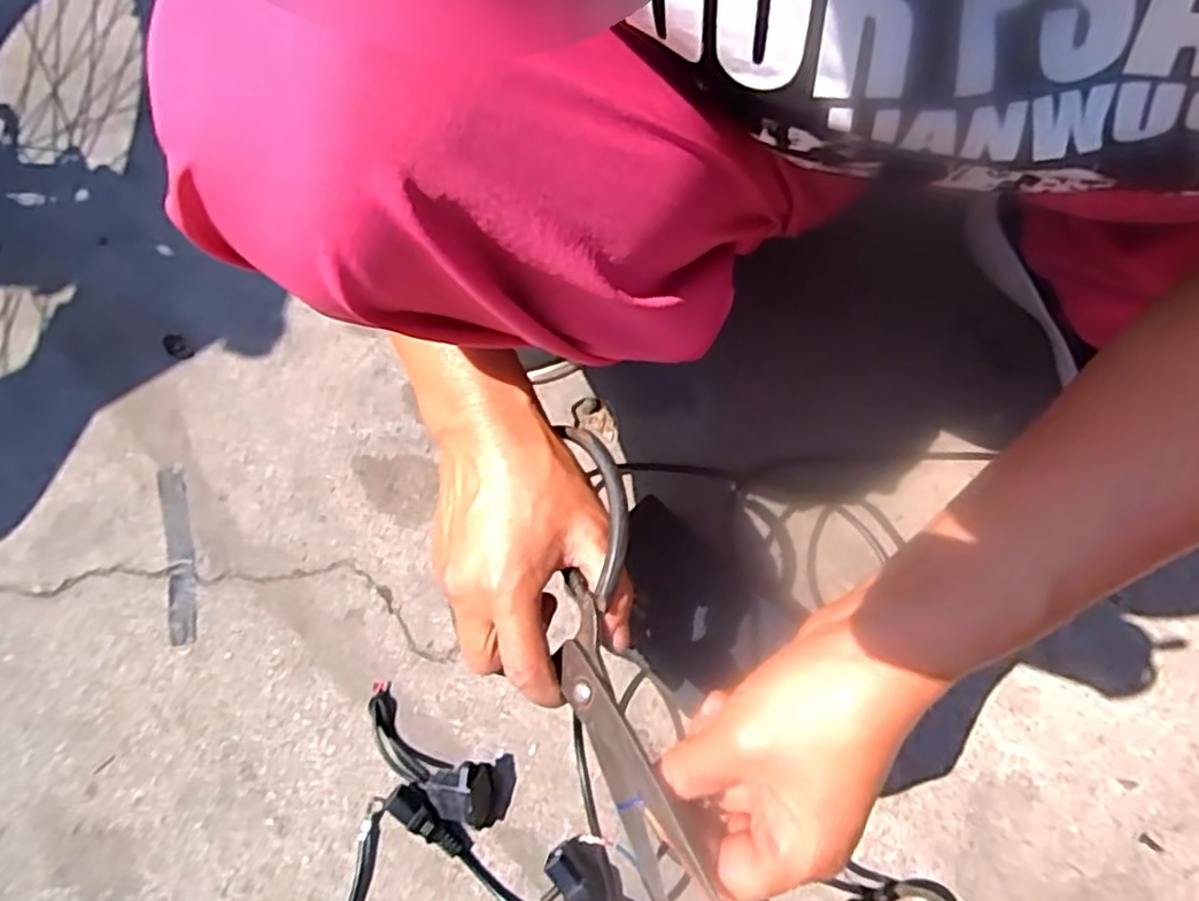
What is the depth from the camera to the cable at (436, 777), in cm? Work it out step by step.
Opposite edges: (369, 716), (495, 814)
Physical size across the view ≈ 10.0 cm
Size in pixels = √((495 - 369)² + (814 - 716)²) = 160 px
Focal length ≈ 750 px
Depth = focal length × physical size / size in pixels = 750 × 10.0 / 160 = 46.9 cm
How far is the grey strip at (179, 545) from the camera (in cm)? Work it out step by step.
Opposite edges: (172, 467), (185, 644)
Physical size across the view ≈ 12.6 cm
Size in pixels = √((185 - 172)² + (644 - 467)²) = 177 px
Depth = focal length × physical size / size in pixels = 750 × 12.6 / 177 = 53.4 cm
